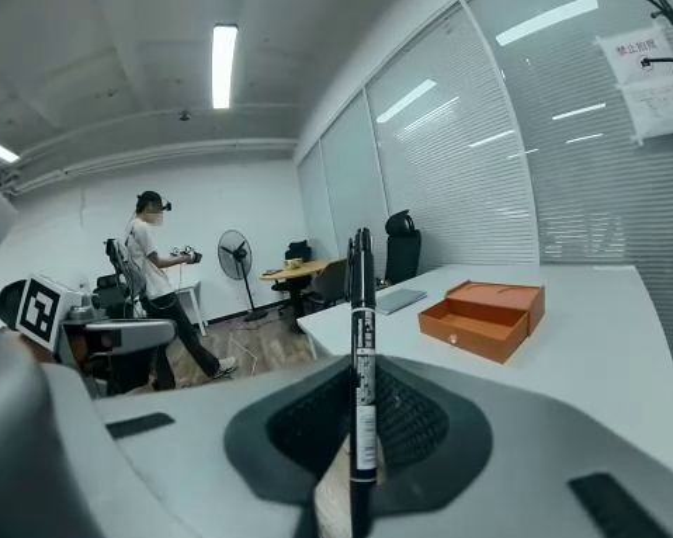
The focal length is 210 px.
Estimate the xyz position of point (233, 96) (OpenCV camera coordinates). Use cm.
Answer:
(-173.3, -269.7, 264.8)

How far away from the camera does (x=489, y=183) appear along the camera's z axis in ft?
2.959

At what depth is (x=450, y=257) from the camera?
1.270 m

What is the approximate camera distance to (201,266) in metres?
3.247

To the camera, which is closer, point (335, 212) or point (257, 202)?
point (335, 212)

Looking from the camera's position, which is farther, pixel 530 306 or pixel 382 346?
pixel 382 346

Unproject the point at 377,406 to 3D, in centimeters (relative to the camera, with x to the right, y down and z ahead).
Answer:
(1.8, 6.8, 9.5)

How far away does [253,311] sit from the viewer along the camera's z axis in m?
3.453

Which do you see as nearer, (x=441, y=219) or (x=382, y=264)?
(x=441, y=219)

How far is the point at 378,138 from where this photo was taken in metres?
1.578

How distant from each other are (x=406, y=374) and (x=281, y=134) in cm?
416.1

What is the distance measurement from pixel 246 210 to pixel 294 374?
3789 millimetres

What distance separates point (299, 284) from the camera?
279.9 centimetres

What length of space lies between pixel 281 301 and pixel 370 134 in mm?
3003

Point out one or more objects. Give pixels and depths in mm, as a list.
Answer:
- box (484, 313): 474 mm
- pen (360, 347): 106 mm

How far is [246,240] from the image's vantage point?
3.302 meters

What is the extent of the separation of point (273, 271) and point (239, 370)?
4.150 feet

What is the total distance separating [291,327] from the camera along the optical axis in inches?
110.31
